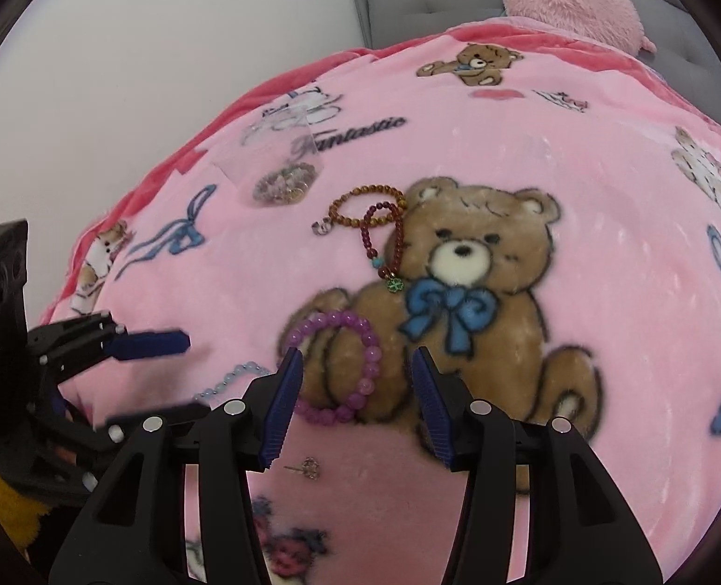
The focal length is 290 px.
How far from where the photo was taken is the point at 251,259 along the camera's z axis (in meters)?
0.248

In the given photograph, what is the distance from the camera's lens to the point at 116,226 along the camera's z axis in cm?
41.2

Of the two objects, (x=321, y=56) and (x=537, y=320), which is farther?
(x=321, y=56)

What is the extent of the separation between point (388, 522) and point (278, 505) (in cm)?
6.0

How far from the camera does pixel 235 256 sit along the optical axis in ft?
0.844

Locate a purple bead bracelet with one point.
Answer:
[339, 367]

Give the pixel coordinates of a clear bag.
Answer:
(278, 162)

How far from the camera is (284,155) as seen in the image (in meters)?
0.349

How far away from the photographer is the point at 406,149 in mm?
280

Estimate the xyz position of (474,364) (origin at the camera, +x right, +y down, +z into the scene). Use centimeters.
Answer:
(5.9, 3.8, 13.8)

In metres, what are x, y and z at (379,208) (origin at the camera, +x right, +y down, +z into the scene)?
(0.016, -0.070, 0.231)

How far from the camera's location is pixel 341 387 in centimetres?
15.4

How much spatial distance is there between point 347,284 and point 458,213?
0.102 m

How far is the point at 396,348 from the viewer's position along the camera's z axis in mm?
158

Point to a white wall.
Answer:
(124,83)

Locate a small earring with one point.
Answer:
[307,467]

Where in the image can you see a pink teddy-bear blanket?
(590, 222)

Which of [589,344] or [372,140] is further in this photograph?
[372,140]

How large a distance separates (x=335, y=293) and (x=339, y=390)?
68 mm

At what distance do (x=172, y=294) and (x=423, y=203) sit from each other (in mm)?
257

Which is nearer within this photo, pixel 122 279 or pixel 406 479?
pixel 406 479

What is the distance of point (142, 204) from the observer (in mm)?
463

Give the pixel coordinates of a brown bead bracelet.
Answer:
(365, 204)
